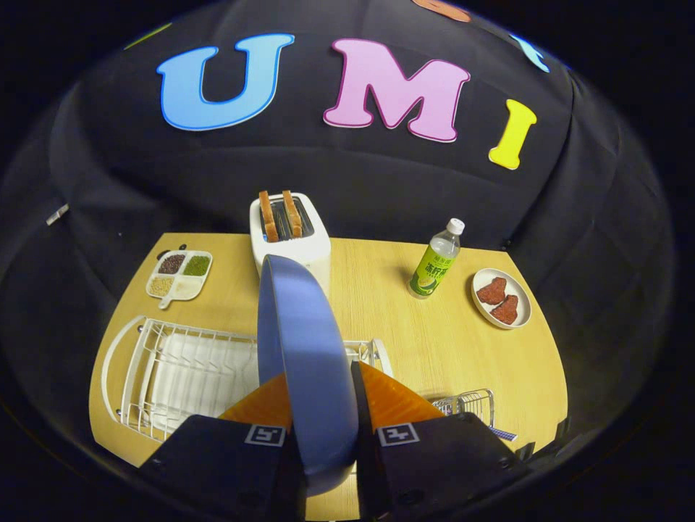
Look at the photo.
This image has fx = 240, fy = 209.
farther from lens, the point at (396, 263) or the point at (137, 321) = the point at (396, 263)
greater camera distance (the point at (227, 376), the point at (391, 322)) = the point at (391, 322)
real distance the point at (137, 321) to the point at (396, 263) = 617 millimetres
